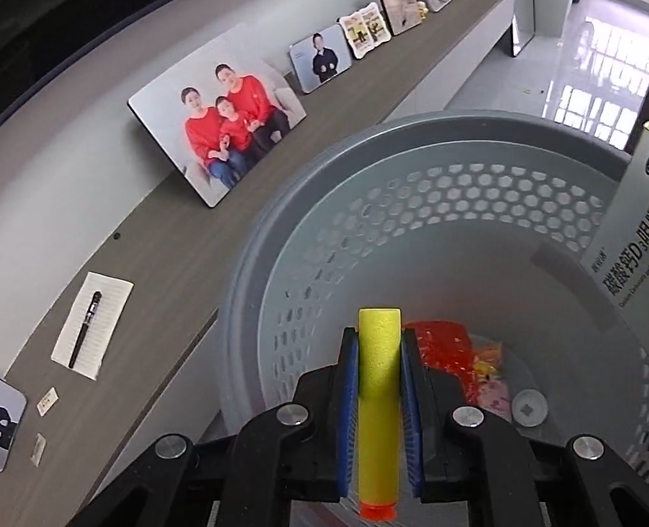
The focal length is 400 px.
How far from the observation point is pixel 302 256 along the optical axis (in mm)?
220

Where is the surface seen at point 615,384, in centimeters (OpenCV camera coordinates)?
(20.4, 9.2, 21.6)

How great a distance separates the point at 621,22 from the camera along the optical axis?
1.812m

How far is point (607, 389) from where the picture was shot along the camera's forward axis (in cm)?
22.6

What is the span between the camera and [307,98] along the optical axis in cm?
82.3

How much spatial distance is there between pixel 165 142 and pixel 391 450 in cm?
62.4

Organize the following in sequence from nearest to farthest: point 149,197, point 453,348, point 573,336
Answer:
point 573,336 < point 453,348 < point 149,197

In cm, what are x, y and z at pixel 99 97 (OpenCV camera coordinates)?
(-39.0, -26.7, 54.2)

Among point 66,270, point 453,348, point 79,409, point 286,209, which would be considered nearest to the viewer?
point 286,209

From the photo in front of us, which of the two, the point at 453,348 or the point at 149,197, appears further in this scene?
the point at 149,197

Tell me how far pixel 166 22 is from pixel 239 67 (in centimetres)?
17.3

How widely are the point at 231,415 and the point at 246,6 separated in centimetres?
80.6

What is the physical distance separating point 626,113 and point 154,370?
1902 mm

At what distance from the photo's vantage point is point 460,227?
280mm

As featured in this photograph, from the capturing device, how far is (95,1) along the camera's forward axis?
0.390m

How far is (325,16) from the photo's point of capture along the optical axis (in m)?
0.869

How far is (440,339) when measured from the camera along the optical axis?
1.132 feet

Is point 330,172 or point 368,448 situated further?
point 330,172

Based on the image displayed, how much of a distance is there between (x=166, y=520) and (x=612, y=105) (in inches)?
76.09

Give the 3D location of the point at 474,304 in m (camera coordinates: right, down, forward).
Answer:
(0.136, 0.039, 0.340)

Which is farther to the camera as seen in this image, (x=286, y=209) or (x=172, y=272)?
(x=172, y=272)

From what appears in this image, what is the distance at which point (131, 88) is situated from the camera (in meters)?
0.583

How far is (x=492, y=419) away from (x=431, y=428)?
0.044 feet
